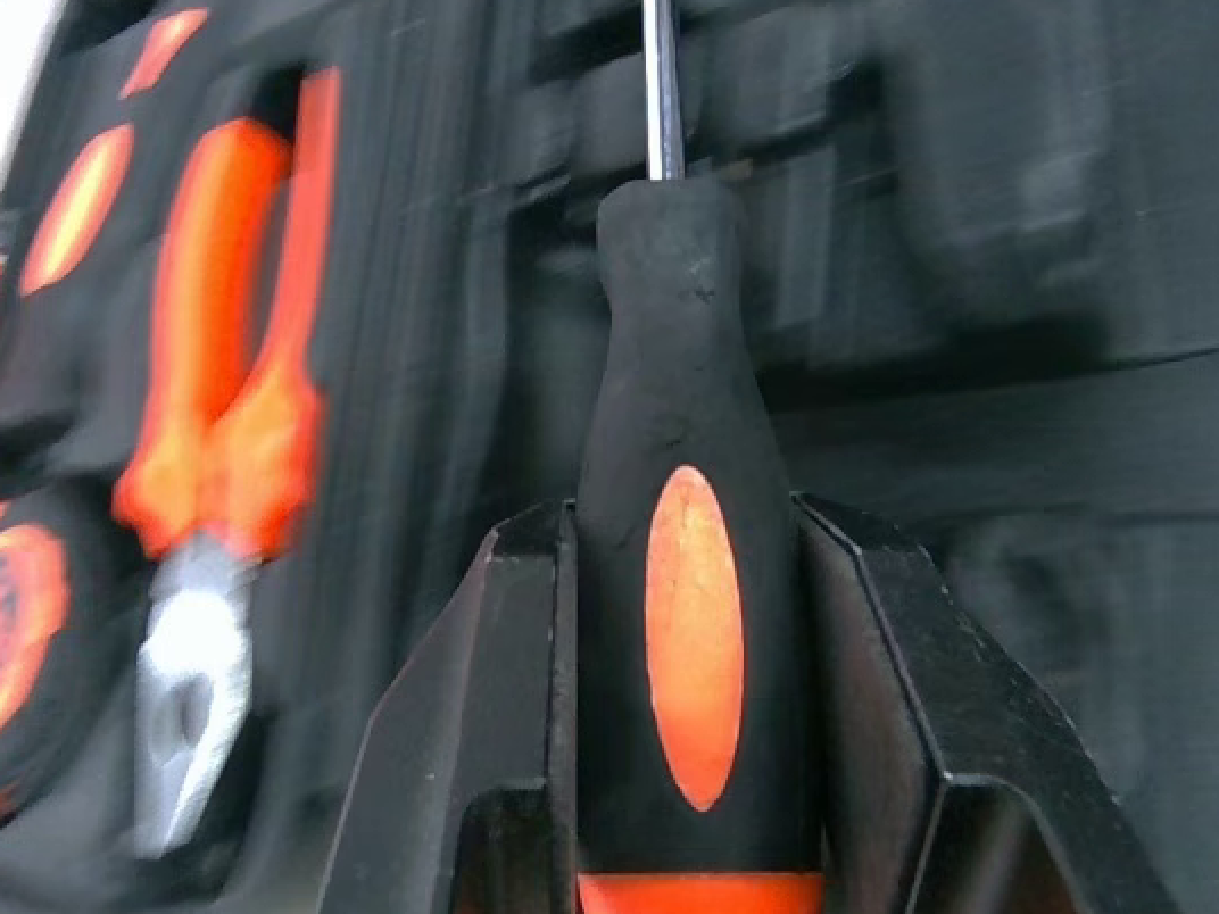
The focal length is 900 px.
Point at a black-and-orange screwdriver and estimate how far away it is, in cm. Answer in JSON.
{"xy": [701, 883], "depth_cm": 7.2}
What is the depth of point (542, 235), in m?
0.132
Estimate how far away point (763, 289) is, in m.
0.113
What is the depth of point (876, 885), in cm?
6.5
